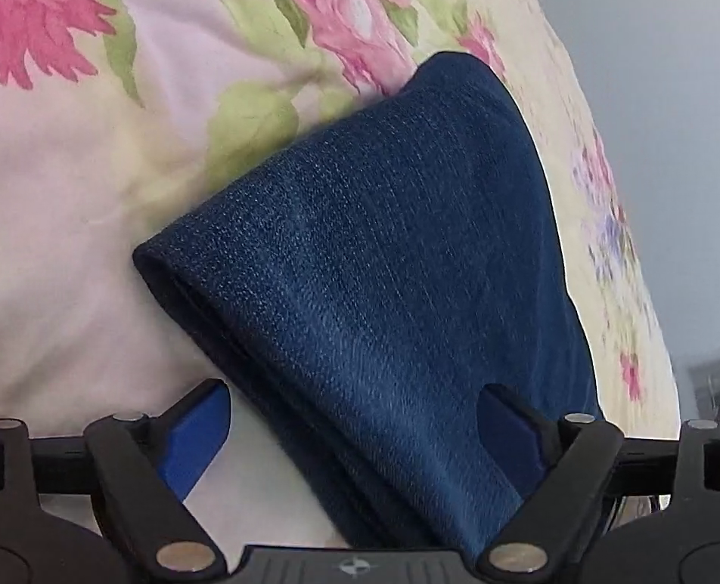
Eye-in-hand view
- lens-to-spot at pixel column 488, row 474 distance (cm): 22
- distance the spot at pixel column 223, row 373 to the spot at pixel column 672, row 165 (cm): 223
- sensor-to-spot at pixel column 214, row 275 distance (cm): 13
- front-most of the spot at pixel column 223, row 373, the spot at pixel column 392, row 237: spot at pixel column 223, row 373
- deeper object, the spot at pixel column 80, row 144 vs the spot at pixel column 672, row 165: spot at pixel column 672, row 165
